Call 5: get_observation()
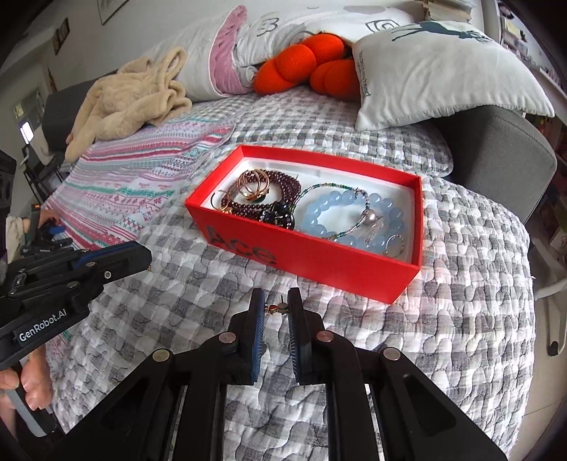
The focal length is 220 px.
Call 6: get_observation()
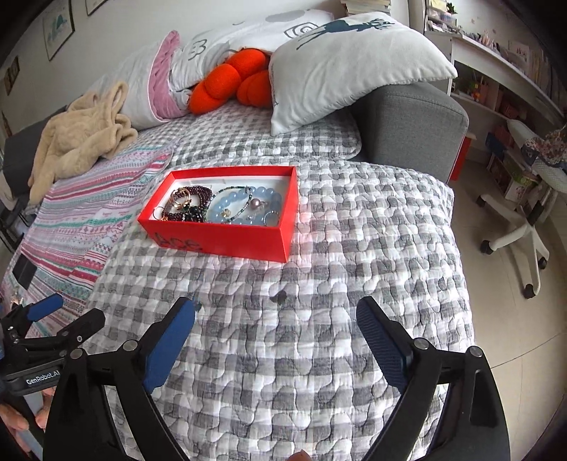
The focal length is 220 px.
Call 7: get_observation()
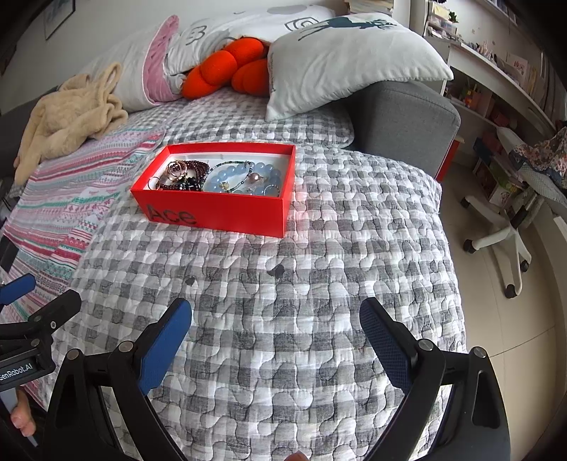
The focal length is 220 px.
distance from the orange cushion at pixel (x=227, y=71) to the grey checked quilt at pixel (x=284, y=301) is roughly 713 mm
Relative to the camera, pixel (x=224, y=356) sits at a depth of 158 mm.
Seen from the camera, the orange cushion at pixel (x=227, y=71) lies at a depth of 537 mm.
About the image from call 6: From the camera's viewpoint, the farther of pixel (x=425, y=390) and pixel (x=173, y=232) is pixel (x=173, y=232).
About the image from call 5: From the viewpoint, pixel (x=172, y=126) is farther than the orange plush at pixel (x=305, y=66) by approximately 78 mm.
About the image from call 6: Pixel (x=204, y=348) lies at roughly 182 mm from the camera.
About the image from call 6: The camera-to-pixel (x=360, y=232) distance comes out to 242 mm.
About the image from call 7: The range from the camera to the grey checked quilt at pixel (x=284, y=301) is 188 mm.
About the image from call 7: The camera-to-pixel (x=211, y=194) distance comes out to 193 mm.
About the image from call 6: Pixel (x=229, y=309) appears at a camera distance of 205 mm.
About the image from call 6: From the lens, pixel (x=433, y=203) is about 258 mm away.
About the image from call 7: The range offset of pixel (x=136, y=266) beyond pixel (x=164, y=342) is 135 mm.
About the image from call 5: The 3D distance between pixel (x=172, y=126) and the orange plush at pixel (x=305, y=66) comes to 440 mm.
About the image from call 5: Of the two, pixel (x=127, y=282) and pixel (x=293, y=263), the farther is pixel (x=127, y=282).
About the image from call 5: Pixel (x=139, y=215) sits 315 mm from the camera.
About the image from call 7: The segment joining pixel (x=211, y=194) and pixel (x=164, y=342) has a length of 145 mm.
